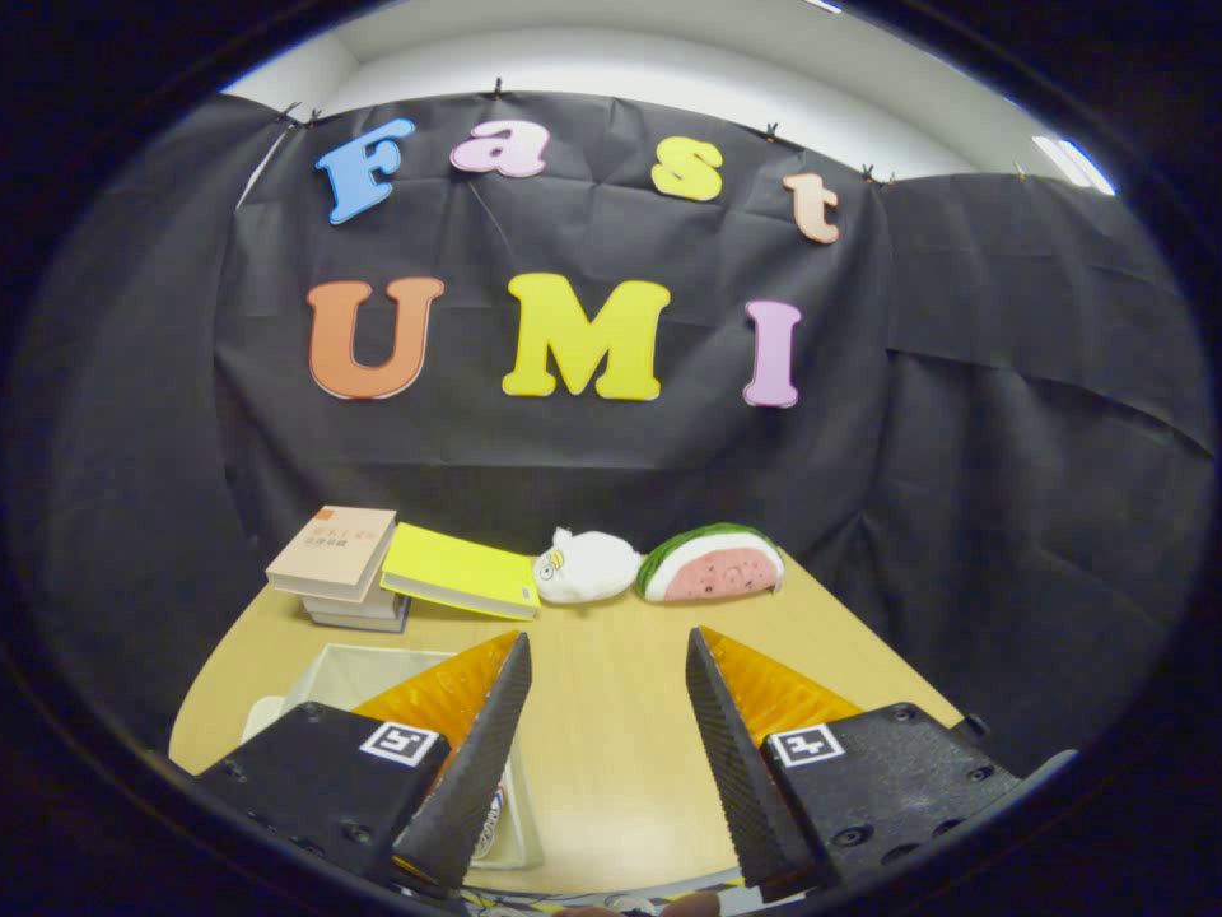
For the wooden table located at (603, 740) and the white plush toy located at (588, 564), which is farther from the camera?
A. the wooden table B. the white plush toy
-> B.
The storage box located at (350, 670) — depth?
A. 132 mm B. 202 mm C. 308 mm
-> C.
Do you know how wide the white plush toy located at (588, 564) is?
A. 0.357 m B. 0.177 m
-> B.
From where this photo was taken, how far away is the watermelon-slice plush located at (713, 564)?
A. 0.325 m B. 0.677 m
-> B.
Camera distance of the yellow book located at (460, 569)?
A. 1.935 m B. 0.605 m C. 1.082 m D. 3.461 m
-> B.
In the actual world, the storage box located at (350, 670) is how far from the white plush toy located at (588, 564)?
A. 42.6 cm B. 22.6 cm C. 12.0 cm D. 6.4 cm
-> A.
